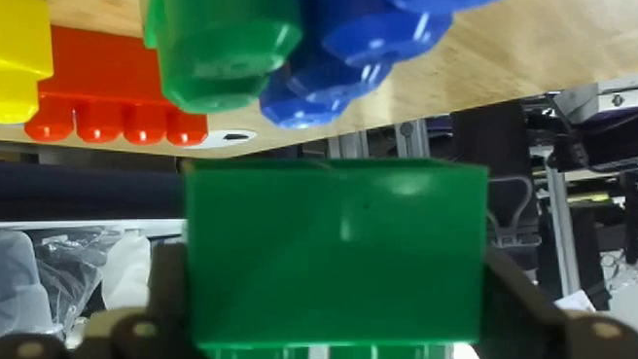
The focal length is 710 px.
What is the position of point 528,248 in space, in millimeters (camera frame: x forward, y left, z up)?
(905, -245, -83)

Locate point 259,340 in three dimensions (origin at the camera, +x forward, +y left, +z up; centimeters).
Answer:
(14.4, 1.2, -3.3)

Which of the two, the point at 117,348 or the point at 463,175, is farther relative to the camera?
the point at 463,175

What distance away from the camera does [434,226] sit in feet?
0.492

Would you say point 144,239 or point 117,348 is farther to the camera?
point 144,239

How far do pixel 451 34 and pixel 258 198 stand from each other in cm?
39.0

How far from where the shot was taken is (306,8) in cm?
14.8

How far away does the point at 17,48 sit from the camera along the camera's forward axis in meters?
0.310

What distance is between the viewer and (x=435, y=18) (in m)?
0.142

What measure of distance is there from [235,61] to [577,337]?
0.258ft

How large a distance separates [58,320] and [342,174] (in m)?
0.949

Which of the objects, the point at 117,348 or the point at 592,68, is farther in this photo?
the point at 592,68

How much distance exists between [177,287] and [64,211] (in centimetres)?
82.1

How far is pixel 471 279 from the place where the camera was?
15.3 cm

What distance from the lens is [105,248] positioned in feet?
3.595

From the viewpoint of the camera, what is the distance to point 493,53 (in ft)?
1.866

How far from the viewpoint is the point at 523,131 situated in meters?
0.873
